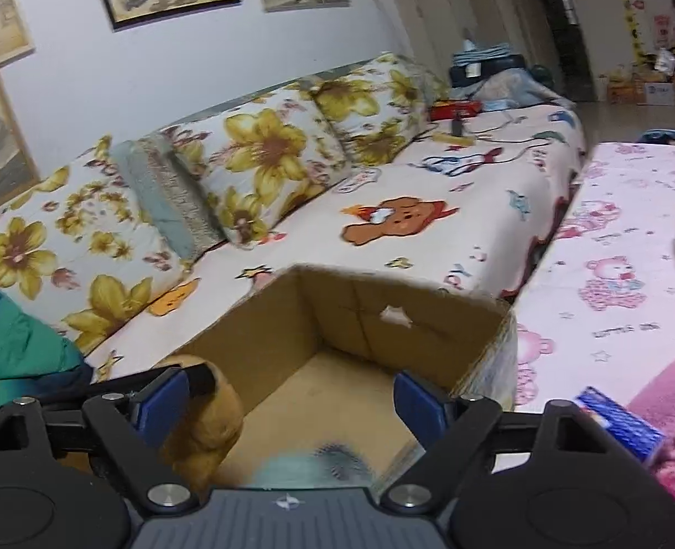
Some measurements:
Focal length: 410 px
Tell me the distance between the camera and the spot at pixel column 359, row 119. 134.4 centimeters
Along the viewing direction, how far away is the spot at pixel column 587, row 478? 5.5 centimeters
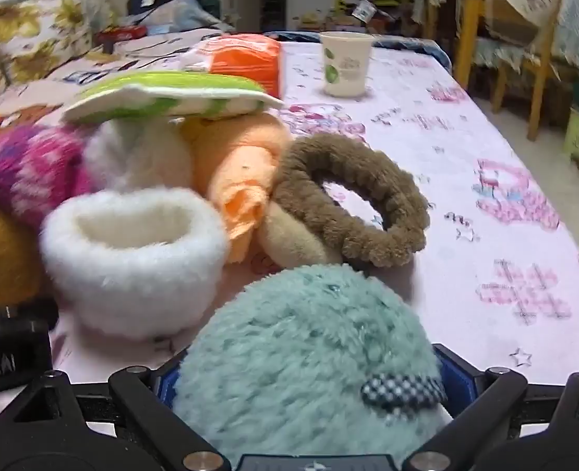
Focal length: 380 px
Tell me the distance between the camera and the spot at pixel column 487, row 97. 196.0 centimeters
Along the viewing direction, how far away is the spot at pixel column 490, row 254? 20.4 centimeters
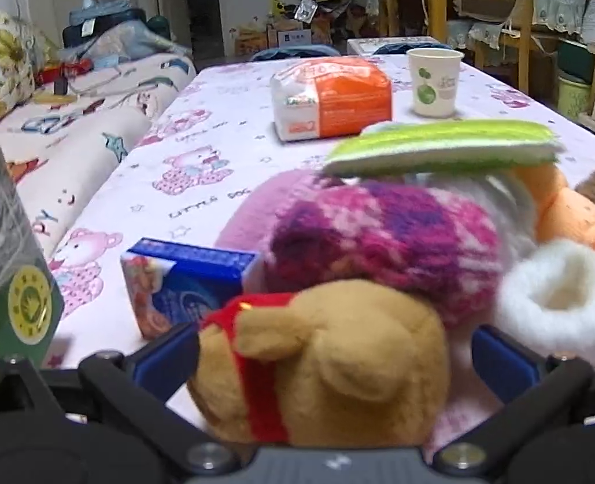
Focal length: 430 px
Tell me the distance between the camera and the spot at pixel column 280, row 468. 5.8 centimeters
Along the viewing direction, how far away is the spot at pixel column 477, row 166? 16.9 centimeters
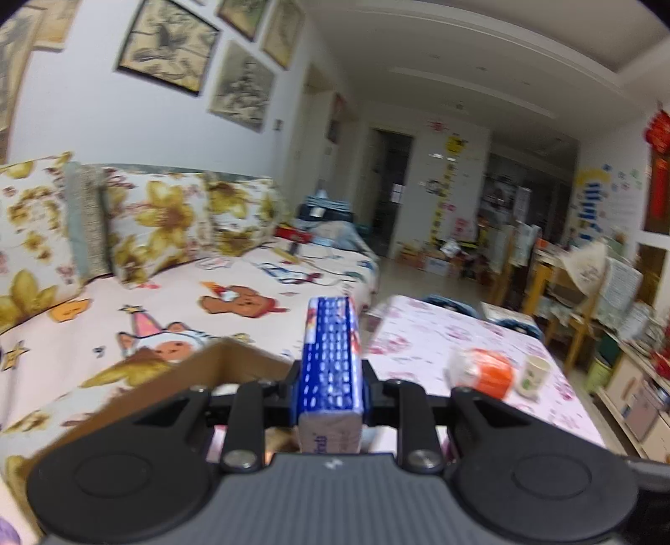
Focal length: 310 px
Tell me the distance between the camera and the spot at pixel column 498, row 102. 234.3 centimeters
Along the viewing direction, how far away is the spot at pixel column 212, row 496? 4.8 centimeters
